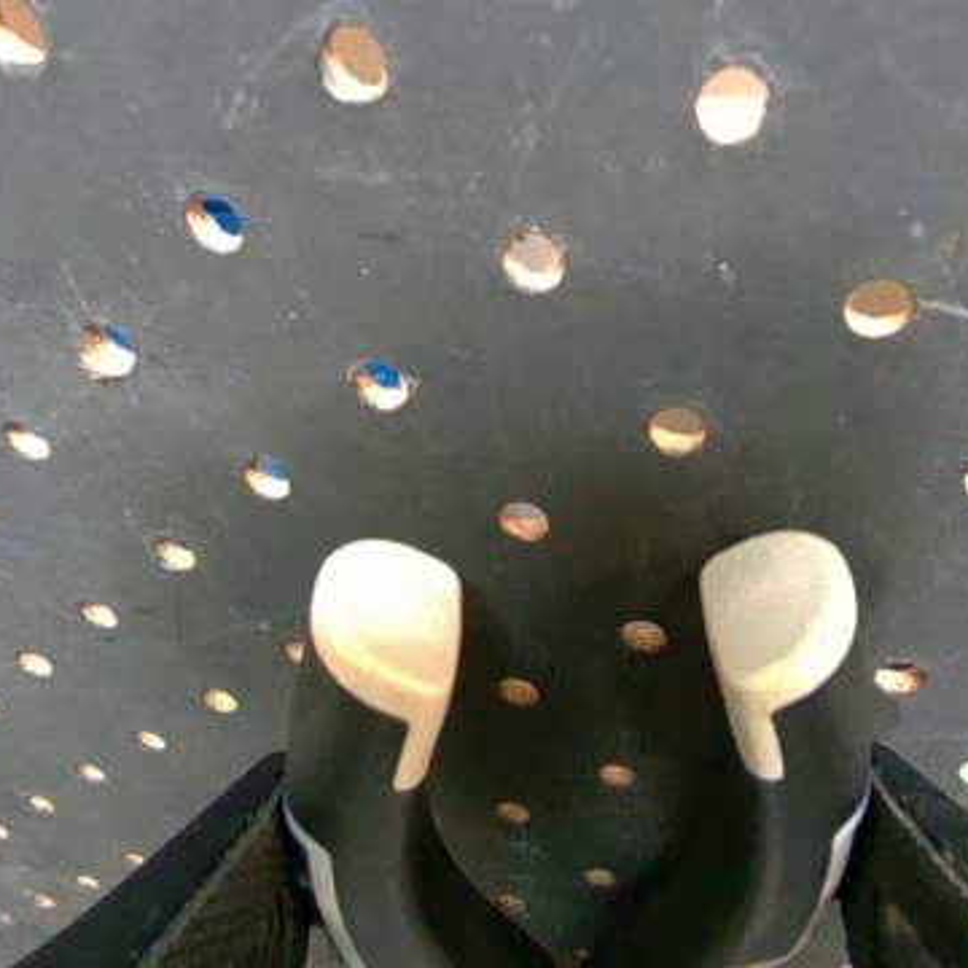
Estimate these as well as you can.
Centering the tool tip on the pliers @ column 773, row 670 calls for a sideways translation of 0.7in right.
